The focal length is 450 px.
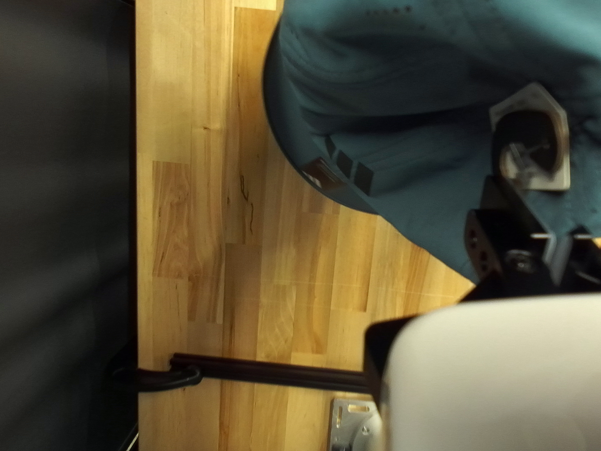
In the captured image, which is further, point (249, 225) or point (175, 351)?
point (175, 351)

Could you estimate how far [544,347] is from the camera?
0.221 feet

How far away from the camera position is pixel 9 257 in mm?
481

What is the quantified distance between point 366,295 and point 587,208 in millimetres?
427

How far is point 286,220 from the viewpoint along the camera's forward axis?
54.2 cm

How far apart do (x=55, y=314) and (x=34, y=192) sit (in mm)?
172

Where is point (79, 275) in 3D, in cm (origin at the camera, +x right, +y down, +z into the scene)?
(-29.2, 6.6, 61.0)

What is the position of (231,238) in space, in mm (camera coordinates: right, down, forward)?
(-84, 15, 554)

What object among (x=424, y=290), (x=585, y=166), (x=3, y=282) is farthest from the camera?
(x=424, y=290)

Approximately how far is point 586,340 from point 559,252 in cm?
5.2

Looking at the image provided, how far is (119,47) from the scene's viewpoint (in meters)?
0.56

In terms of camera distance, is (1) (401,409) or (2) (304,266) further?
(2) (304,266)

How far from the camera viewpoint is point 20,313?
51.5 centimetres

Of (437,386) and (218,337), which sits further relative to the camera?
(218,337)

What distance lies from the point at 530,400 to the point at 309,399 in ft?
1.89

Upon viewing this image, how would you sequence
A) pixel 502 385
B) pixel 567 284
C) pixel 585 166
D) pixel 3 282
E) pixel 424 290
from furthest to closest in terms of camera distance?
1. pixel 424 290
2. pixel 3 282
3. pixel 585 166
4. pixel 567 284
5. pixel 502 385

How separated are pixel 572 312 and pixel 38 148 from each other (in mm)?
527

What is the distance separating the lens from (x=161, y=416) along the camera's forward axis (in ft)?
2.05

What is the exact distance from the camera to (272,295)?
0.57 metres

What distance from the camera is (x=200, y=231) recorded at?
0.56m

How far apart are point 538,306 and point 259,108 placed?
0.47 m

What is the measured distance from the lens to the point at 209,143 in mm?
529

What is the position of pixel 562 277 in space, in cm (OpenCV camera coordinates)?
(7.0, 1.4, 11.3)
